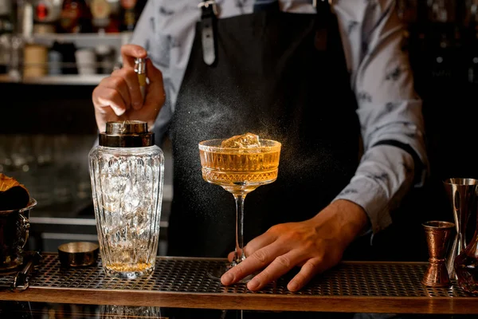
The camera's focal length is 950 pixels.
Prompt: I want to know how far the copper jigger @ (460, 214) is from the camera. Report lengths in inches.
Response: 43.1 in.

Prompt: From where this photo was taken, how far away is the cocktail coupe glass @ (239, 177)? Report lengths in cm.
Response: 107.4 cm.

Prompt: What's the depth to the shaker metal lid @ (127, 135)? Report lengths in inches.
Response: 43.2 in.

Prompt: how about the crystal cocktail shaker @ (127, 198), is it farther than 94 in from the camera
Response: No.

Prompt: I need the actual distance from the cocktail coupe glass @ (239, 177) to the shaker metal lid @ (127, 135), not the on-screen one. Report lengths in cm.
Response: 13.9 cm.

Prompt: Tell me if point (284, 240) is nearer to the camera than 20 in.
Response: No.

